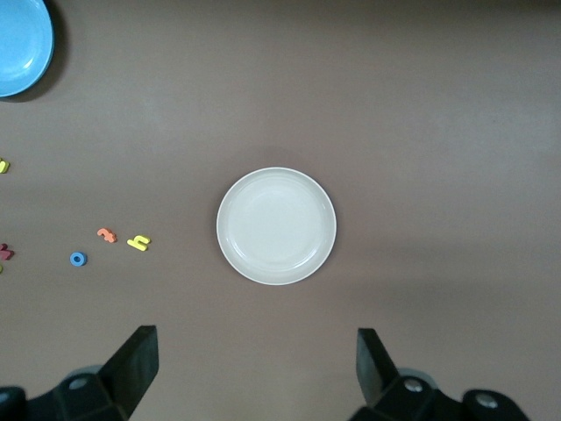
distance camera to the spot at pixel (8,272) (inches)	24
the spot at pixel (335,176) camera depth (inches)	23
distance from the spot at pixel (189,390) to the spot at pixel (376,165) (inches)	21
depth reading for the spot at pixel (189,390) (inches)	25
